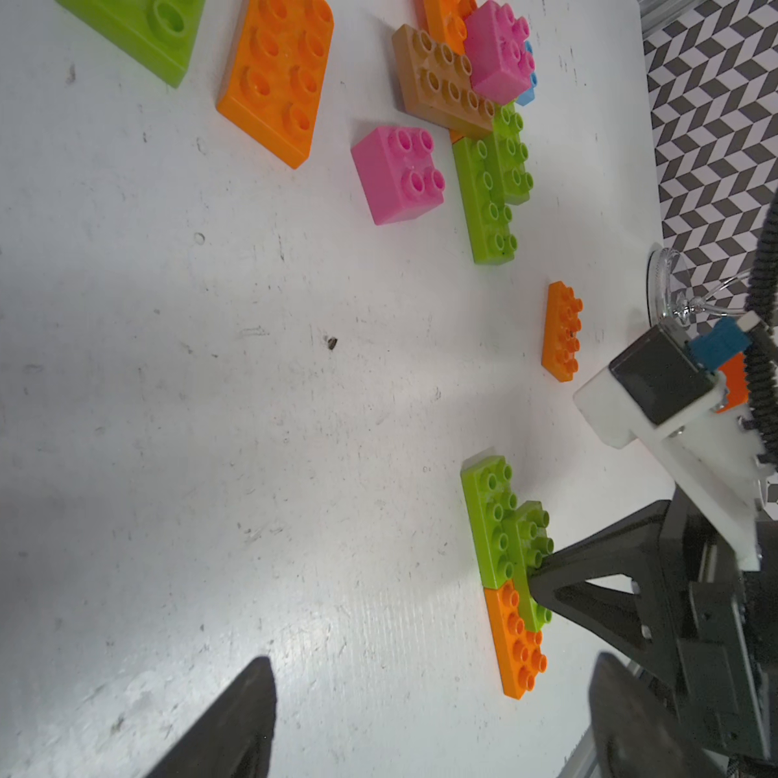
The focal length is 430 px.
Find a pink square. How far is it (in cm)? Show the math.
Pixel: (402, 182)
Edge pixels: (361, 184), (432, 161)
Span in the image = sqrt((432 - 361)^2 + (184 - 161)^2) = 75 px
Actual span ≈ 3.6 cm
Depth = focal length * actual span / span in the image = 430 * 3.6 / 75 = 20.6 cm
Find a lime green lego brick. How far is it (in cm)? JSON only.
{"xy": [485, 479], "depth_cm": 23.4}
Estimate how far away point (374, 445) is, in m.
0.20
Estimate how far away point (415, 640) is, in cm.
20.5
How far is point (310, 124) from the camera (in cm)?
16.6
